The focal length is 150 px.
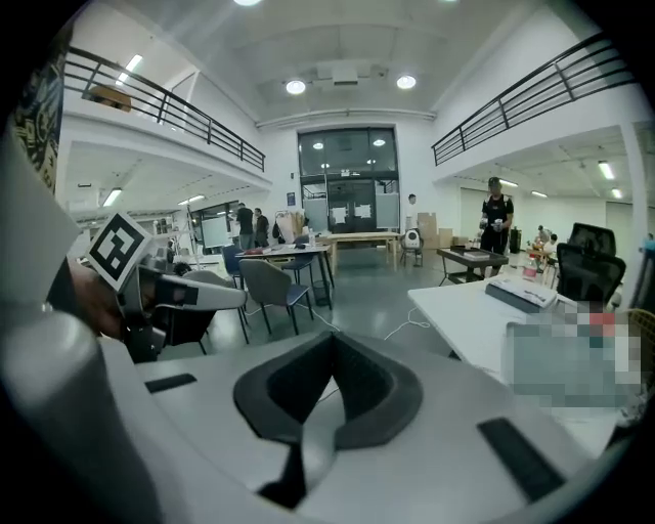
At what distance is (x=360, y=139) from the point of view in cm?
475.8

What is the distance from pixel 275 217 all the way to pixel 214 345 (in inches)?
178.51

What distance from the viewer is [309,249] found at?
1.781 meters

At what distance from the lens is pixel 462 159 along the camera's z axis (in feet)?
9.765

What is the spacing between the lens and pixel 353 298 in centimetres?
206.3

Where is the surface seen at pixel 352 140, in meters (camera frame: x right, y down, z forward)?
(0.719, -4.296, 4.792)

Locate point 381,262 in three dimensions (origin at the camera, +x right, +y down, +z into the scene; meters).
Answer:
(1.191, 0.085, 3.699)

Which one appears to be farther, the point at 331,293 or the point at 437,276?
the point at 437,276

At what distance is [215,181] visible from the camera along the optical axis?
3.327m

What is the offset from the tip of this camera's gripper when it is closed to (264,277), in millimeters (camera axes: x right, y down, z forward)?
(-505, 89, 996)

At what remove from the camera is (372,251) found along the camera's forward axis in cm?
508.1

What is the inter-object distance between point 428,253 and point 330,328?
4185 millimetres

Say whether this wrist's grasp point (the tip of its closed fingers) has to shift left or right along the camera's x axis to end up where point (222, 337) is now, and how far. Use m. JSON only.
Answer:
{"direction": "left", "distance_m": 1.159}

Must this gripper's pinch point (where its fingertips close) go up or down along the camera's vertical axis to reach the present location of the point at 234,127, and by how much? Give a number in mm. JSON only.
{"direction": "up", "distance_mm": 3709}

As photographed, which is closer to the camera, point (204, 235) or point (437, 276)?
point (437, 276)

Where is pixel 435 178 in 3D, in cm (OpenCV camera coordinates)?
(352.2, -276.3, 438.6)

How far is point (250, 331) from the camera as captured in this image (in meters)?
1.457

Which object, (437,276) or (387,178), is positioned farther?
(387,178)

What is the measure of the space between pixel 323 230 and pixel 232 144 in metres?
3.900

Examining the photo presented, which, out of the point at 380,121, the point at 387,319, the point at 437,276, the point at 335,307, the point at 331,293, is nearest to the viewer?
the point at 387,319

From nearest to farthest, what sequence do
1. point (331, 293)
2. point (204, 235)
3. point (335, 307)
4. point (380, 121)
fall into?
point (335, 307)
point (331, 293)
point (380, 121)
point (204, 235)

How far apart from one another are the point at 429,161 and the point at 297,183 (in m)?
4.689

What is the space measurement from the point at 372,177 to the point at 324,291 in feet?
15.831

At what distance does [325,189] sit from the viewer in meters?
5.204

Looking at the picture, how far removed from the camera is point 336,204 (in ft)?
17.505

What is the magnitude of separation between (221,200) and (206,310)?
6.603 m

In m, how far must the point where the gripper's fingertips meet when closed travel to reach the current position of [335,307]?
1.847
